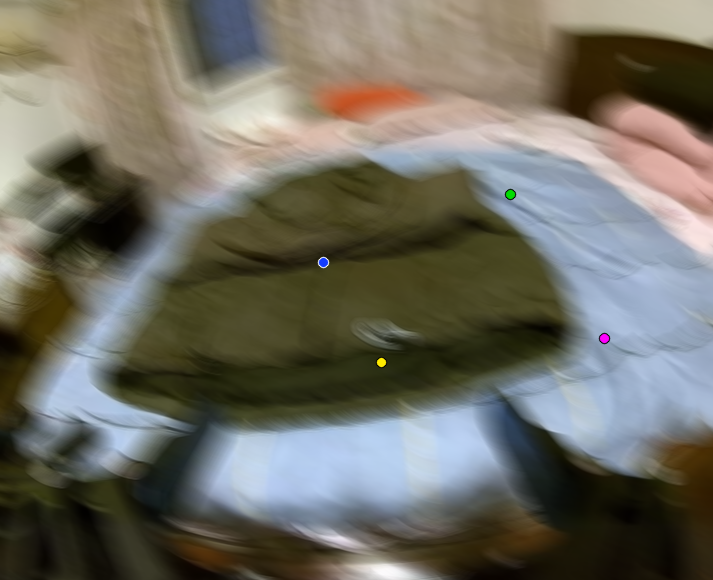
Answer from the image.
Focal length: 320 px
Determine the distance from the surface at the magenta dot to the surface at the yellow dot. 24.7 centimetres.
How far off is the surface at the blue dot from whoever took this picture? 45.8 centimetres.
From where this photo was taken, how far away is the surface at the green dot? 56.1 centimetres.
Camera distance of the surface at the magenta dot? 26.3 centimetres.
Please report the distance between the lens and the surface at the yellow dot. 29.9 centimetres.
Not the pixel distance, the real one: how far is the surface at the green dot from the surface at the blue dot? 39.6 centimetres.
